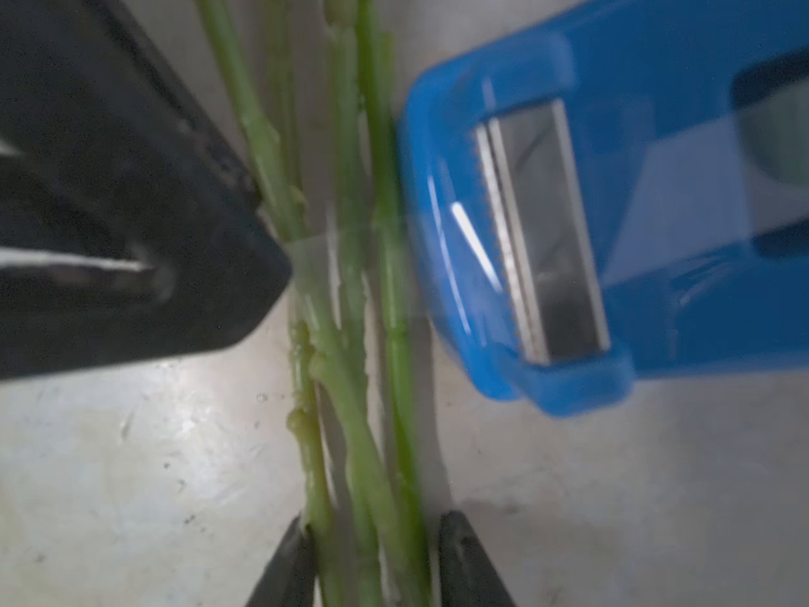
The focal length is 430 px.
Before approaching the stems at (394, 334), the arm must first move 0.2cm right and 3.9cm up.
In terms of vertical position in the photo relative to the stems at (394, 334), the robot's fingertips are further down.
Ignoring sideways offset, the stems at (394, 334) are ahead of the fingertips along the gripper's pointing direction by 0.7cm.
